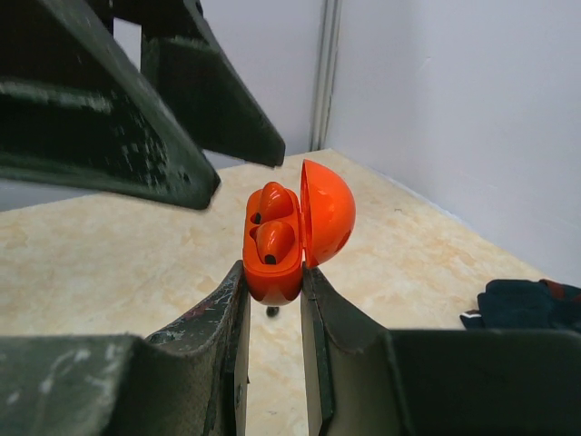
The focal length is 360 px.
Estimate the distance between the camera and point (497,241).
60.3cm

Camera-to-point (438,213) range?
67.7cm

What's the spatial distance between point (396,25) and point (293,312)?
56.9cm

Determine whether point (106,273) is positioned at a distance of less than 30cm from the camera.
no

Compute the depth of point (396,25) in camera coordinates.
67.0cm

Please tell me whether point (188,180) or point (293,312) is farther from the camera.
point (293,312)

